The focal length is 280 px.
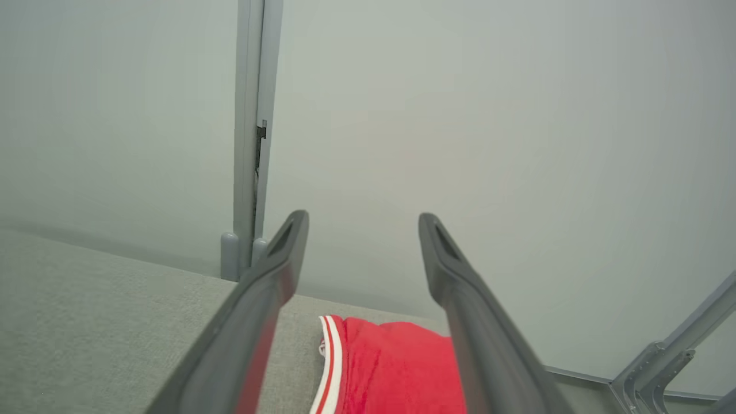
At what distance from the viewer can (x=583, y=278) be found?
0.622 meters

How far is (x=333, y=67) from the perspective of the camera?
1.516 feet

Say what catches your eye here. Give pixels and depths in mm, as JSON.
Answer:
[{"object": "garment", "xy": [391, 368], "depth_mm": 243}]

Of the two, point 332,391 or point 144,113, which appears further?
point 144,113

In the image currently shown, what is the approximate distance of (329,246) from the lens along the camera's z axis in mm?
622

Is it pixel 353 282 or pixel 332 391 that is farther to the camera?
pixel 353 282

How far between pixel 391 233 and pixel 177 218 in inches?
18.15

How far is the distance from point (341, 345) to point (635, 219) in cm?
64.6

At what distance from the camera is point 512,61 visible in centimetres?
44.6

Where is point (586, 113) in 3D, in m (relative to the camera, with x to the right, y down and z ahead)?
(0.376, -0.153, 0.474)

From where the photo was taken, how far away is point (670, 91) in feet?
1.458

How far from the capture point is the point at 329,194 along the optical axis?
56.5 centimetres

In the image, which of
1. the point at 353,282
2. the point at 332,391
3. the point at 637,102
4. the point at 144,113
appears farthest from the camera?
the point at 353,282

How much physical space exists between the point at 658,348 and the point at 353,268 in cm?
72.4

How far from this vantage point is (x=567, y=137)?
49.2 cm

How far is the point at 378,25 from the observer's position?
0.434m

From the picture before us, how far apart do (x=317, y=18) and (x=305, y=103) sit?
0.130 metres

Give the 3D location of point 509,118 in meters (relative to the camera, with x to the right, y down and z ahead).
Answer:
(0.245, -0.146, 0.484)
